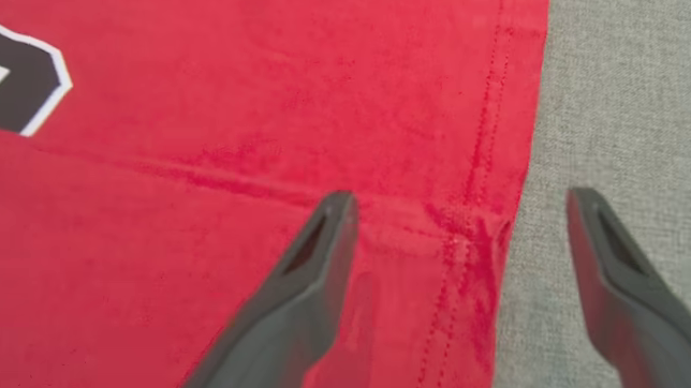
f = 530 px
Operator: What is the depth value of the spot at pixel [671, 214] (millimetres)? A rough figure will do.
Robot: It's about 153 mm away.
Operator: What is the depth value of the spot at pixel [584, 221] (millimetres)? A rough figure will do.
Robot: It's about 91 mm away.
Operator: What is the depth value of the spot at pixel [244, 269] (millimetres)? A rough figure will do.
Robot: It's about 146 mm away.
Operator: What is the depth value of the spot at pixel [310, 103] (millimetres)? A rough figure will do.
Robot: It's about 169 mm away.
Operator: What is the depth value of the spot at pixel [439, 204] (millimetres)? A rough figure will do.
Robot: It's about 152 mm away.
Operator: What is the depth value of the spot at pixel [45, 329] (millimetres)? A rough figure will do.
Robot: It's about 145 mm away.
